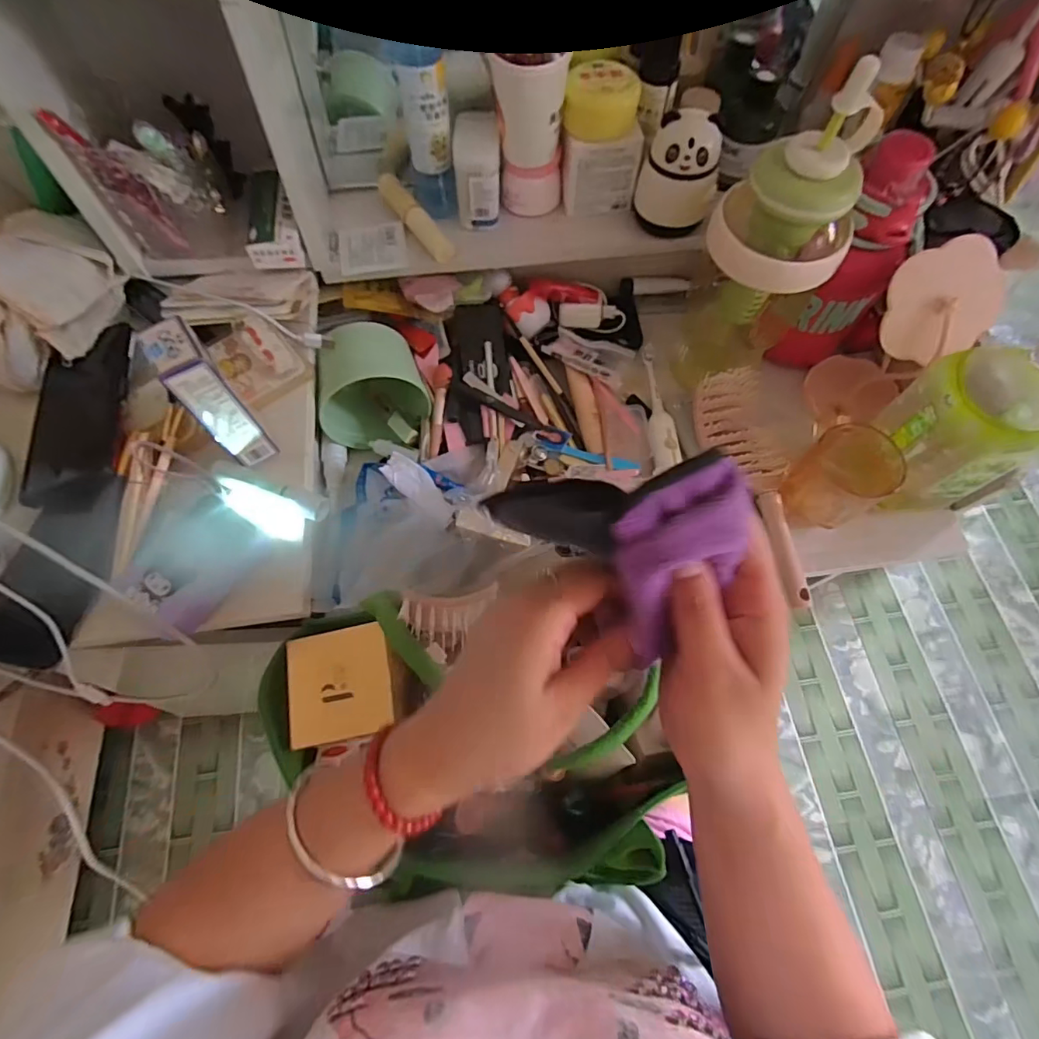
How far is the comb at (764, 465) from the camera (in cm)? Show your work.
Edge pixels: (716, 374), (801, 609)
Actual size ~ 24.5 cm
Apparent size = sqrt((801 - 716)**2 + (609 - 374)**2) = 250 px
Focal length ~ 510 px
Distance from the camera = focal length * actual size / apparent size = 510 * 24.5 / 250 = 50.0 cm
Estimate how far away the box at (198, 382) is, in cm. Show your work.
Edge pixels: (153, 325), (255, 466)
Actual size ~ 12.7 cm
Apparent size = sqrt((255 - 153)**2 + (466 - 325)**2) = 174 px
Distance from the camera = focal length * actual size / apparent size = 510 * 12.7 / 174 = 37.2 cm
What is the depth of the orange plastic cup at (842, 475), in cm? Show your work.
Edge pixels: (786, 520), (895, 443)
Actual size ~ 12.4 cm
Apparent size = sqrt((895 - 786)**2 + (520 - 443)**2) = 133 px
Distance from the camera = focal length * actual size / apparent size = 510 * 12.4 / 133 = 47.5 cm
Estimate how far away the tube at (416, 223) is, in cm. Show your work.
Edge pixels: (379, 176), (450, 260)
Actual size ~ 11.2 cm
Apparent size = sqrt((450 - 379)**2 + (260 - 176)**2) = 110 px
Distance from the camera = focal length * actual size / apparent size = 510 * 11.2 / 110 = 51.9 cm
